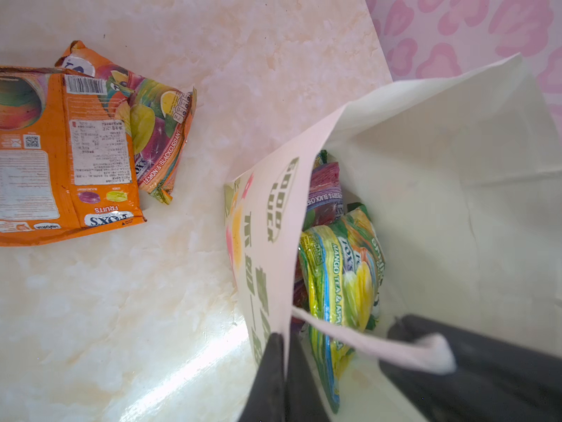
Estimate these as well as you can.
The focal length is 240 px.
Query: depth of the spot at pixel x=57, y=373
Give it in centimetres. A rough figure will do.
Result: It's about 24 cm away.
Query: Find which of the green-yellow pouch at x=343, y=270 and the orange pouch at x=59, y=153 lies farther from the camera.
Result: the orange pouch
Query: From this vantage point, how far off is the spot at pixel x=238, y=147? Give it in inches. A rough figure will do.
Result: The camera is 13 in from the spot at pixel x=238, y=147.
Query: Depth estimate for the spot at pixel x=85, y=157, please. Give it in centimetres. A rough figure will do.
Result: Somewhere near 23 cm.
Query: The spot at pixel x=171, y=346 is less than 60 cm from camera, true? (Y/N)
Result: Y
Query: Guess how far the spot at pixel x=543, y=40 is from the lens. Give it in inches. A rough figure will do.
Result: I'd say 13 in.
